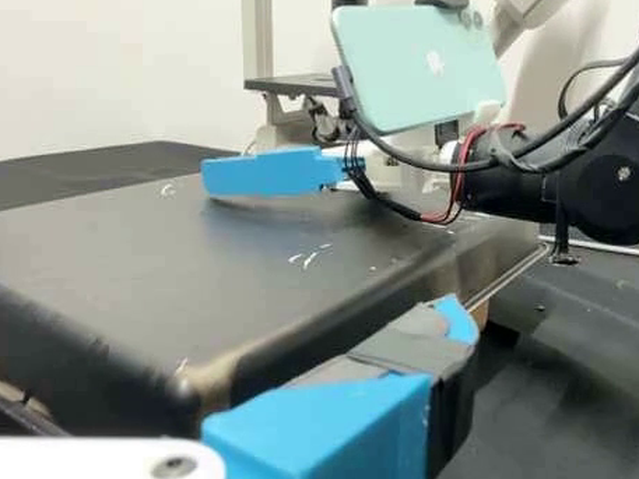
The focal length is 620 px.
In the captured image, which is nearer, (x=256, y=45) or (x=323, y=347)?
(x=323, y=347)

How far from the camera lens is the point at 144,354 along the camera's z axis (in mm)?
252

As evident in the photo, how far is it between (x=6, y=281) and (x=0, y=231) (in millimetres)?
79

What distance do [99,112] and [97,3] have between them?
0.189 metres

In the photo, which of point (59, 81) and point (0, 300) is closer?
point (0, 300)

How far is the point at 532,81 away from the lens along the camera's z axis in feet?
2.455

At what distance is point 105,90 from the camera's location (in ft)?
3.937

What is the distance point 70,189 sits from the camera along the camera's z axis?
3.011 ft

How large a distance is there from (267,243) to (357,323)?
0.090 m

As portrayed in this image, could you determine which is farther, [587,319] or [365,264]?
[587,319]

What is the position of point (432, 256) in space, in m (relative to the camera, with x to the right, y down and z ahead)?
(0.067, 0.010, 0.363)

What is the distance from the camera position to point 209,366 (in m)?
0.243

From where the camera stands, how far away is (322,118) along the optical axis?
0.743 metres

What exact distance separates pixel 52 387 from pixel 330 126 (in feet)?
1.667

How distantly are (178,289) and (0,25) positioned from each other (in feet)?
3.163

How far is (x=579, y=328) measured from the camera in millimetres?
491

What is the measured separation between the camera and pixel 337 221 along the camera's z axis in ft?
1.357

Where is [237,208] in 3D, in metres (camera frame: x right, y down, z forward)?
(-0.057, -0.021, 0.440)

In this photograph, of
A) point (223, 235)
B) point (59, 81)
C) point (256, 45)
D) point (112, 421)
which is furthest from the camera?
point (59, 81)

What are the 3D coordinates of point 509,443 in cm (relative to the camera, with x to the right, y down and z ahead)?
(11.2, 12.0, 36.1)

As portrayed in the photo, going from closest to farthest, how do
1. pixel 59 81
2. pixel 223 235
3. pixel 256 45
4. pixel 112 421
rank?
pixel 112 421
pixel 223 235
pixel 256 45
pixel 59 81

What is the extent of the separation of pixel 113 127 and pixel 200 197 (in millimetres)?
842

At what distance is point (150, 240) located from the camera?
374mm
